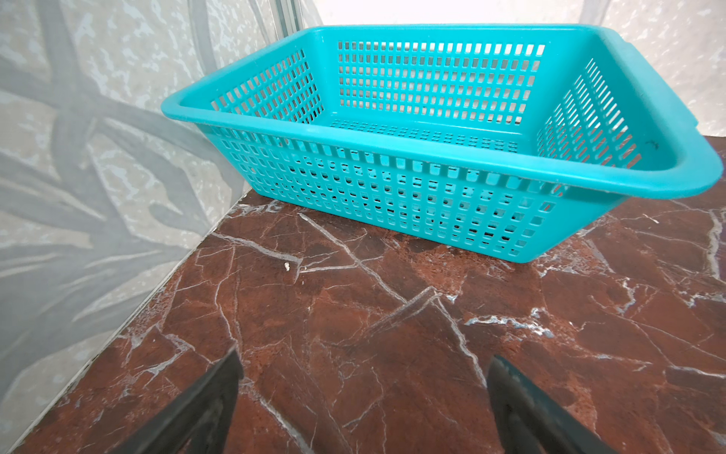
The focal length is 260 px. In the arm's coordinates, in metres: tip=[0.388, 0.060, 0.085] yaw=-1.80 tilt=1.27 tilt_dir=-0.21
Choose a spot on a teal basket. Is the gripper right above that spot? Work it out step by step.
Teal basket: at (472, 137)
Spot straight below the gripper: (368, 421)
Gap right in the image ≈ 0.143 m
Gap up in the image ≈ 0.277 m
Image right, in the arm's axes = (cos(yaw), sin(yaw)) = (cos(-1.80), sin(-1.80)) = (-0.227, -0.974)
Image up, in the arm's axes = (-sin(yaw), cos(yaw)) = (0.974, -0.227)
Move = gap right · image right + gap up · image up = 0.143 · (-0.227, -0.974) + 0.277 · (0.974, -0.227) = (0.237, -0.202) m
Goal = tip + move = (0.388, 0.060) + (0.237, -0.202) = (0.625, -0.142) m
Length of the move = √(0.237² + (-0.202)²) = 0.311 m
Lined up (within 0.02 m)? 0.311 ≥ 0.02, so no
